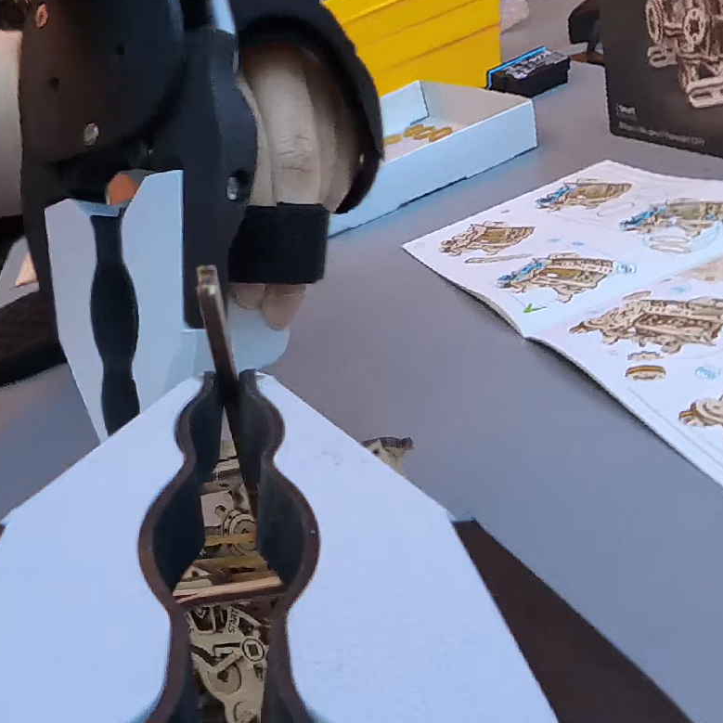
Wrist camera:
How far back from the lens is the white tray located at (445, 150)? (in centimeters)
approximately 55.5 cm
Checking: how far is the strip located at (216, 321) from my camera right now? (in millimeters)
approximately 138 mm
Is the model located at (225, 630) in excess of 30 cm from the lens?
no
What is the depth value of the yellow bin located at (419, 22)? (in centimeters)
approximately 70.0 cm
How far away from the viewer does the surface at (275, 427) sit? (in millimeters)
approximately 115 mm
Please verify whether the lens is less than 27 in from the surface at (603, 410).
yes
